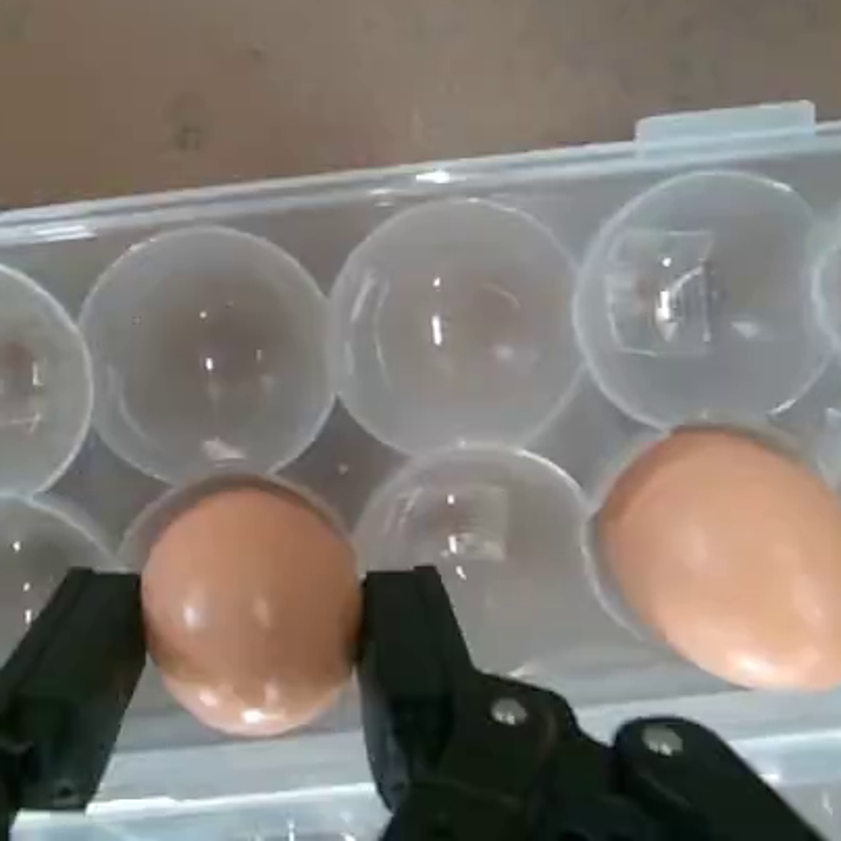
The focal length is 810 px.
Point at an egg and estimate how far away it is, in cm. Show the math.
Position in the image: (731, 550)
Endpoints: (677, 649), (820, 480)
Apparent size = √((820 - 677)² + (649 - 480)²) = 221 px
Real size ≈ 4.1 cm
Distance = focal length × real size / apparent size = 810 × 4.1 / 221 = 15.0 cm
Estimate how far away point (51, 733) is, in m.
0.10
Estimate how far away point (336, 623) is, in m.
0.12
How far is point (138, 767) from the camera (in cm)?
16.3
